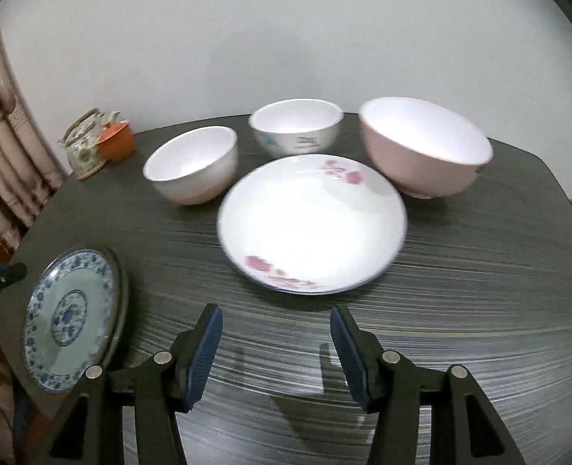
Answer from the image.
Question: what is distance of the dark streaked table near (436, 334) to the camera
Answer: Approx. 16.1 cm.

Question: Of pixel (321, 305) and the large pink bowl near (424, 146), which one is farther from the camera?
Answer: The large pink bowl near (424, 146).

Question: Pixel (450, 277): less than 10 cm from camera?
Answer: No.

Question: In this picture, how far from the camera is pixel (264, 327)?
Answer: Approx. 18.5 cm.

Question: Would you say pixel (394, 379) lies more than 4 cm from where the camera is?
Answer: Yes.

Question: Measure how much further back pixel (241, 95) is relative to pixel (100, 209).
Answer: Approx. 9.5 cm.

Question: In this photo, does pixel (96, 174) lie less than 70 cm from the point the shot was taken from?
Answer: Yes.

